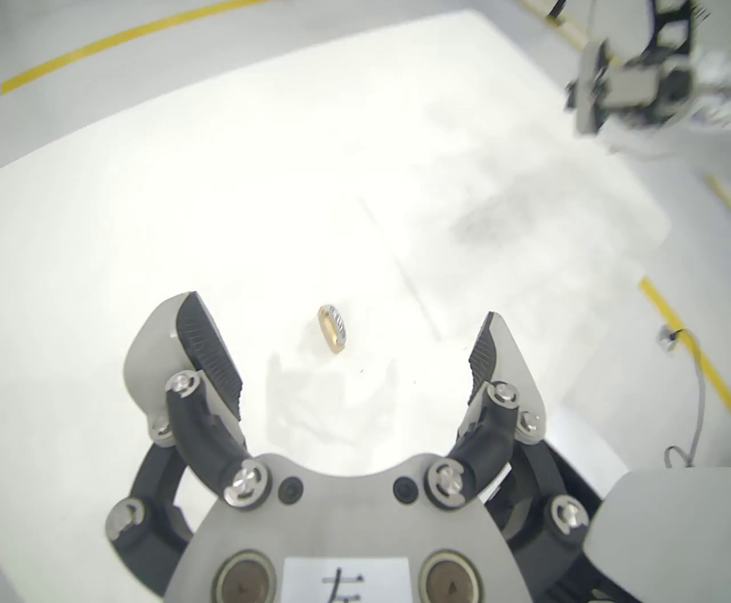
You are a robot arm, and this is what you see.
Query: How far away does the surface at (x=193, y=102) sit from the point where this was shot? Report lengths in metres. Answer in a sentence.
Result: Its depth is about 0.332m.
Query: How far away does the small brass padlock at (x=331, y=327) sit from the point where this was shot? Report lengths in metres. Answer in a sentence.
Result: Its depth is about 0.270m.
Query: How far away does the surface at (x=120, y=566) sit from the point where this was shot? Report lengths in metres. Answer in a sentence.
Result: Its depth is about 0.202m.
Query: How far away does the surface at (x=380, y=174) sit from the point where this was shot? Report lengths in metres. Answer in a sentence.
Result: Its depth is about 0.355m.
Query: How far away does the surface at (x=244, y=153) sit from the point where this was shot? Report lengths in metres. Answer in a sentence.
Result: Its depth is about 0.327m.
